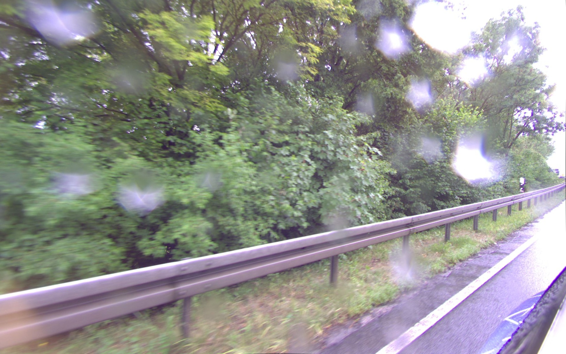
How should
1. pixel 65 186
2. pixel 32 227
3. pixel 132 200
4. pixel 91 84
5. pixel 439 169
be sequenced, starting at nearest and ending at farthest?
pixel 32 227 < pixel 65 186 < pixel 132 200 < pixel 91 84 < pixel 439 169

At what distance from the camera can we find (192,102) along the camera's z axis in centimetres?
731

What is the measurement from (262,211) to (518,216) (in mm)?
8990

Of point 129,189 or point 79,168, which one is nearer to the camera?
point 129,189

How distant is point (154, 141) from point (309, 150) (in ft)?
9.95

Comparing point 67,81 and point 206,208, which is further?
point 67,81

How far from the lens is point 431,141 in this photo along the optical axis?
9.40 metres

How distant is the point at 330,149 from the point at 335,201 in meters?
1.65

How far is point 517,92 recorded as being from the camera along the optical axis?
1765 cm

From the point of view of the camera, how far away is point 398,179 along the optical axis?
936cm

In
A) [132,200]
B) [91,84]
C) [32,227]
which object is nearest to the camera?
[32,227]

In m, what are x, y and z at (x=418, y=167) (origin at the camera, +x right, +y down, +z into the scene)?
(4.46, -0.19, 9.37)

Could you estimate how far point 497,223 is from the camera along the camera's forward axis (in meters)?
8.15

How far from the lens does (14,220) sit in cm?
306

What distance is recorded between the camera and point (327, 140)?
5.74 m

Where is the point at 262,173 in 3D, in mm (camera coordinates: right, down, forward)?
(-248, -5, 4228)

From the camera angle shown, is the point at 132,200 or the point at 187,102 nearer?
the point at 132,200

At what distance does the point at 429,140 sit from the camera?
9.51 meters

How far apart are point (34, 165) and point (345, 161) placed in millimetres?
4941

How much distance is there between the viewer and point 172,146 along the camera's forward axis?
544 cm

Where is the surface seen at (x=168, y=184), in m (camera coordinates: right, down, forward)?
(-1.38, 0.13, 3.66)

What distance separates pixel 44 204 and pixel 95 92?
2.96 meters

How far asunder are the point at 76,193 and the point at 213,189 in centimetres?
145
